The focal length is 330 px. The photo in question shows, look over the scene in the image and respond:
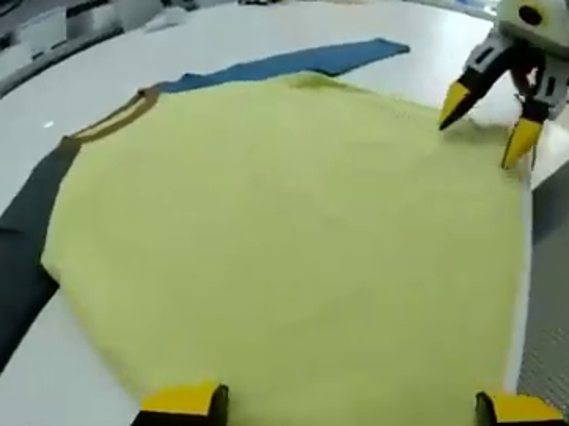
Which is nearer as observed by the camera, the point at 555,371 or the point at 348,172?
the point at 555,371

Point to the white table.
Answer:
[29,404]

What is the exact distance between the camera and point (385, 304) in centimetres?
15.4

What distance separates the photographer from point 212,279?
172mm

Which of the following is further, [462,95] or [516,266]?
[462,95]

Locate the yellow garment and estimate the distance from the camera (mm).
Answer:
(288, 249), 184 mm

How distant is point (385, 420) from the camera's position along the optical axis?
0.365 ft

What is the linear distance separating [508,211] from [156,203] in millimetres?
250

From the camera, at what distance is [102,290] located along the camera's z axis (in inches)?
6.64

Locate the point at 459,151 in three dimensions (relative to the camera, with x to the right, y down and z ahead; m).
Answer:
(0.150, -0.057, 0.259)

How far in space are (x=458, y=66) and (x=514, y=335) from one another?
50.1cm

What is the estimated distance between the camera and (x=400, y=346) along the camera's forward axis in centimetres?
13.6

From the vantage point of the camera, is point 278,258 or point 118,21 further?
point 118,21

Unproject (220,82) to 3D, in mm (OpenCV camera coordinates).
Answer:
(-83, -159, 385)

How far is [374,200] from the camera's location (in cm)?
21.3

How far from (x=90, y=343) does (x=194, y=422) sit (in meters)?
0.101

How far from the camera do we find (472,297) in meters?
0.152

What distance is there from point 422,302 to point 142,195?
198 mm

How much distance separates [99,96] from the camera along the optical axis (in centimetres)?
42.1
